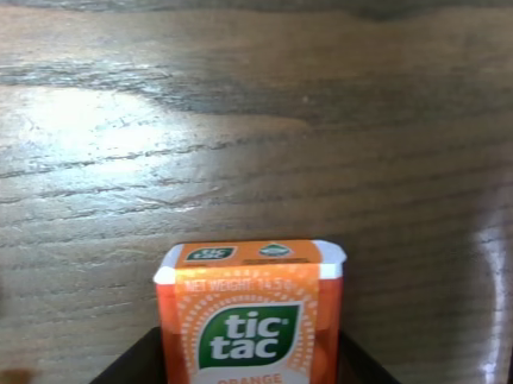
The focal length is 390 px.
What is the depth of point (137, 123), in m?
0.083
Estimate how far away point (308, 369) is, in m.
0.079
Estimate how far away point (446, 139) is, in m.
0.086
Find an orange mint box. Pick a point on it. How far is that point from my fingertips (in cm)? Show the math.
Where the fingertips would meet: at (241, 354), depth ≈ 9.6 cm
Orange mint box: at (250, 293), depth ≈ 7.5 cm
Forward = object depth - fingertip depth = 7.5 - 9.6 = -2.1 cm
Right of the fingertips ≈ 0.2 cm
Down from the fingertips ≈ -2.0 cm
Straight-line distance = √(forward² + right² + down²) = √((-2.1)² + 0.2² + (-2.0)²) = 2.9 cm
